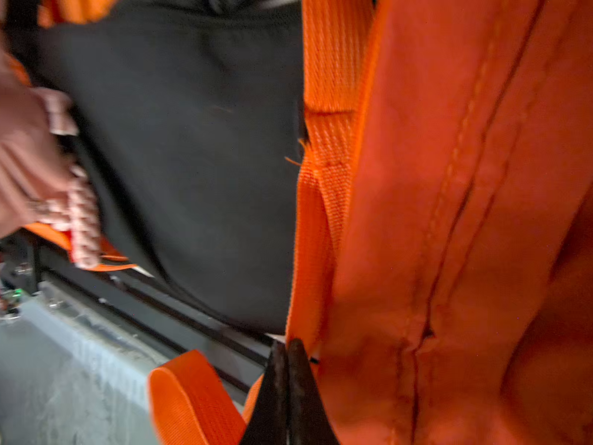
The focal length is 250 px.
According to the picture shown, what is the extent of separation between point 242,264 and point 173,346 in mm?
132

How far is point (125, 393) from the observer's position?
26.0 centimetres

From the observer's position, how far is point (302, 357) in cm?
8.6

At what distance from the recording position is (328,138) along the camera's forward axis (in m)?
0.092

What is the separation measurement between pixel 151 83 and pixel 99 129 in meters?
0.064

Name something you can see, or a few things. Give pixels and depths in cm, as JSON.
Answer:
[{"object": "orange strap", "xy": [321, 215], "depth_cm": 10.2}]

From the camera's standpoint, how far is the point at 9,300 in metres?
0.329

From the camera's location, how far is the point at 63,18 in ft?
0.412

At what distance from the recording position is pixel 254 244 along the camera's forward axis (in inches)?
5.43

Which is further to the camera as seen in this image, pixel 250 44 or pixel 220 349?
pixel 220 349

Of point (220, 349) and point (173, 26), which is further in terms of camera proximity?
point (220, 349)

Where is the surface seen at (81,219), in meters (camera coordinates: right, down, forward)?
(-0.151, -0.002, 0.170)

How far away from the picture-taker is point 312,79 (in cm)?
8.7

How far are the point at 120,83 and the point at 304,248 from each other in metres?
0.125

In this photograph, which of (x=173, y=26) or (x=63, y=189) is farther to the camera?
(x=63, y=189)

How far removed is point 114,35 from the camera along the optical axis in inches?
4.54

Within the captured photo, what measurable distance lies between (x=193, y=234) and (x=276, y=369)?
98 millimetres

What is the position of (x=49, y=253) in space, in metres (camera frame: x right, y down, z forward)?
(-0.281, 0.032, 0.274)
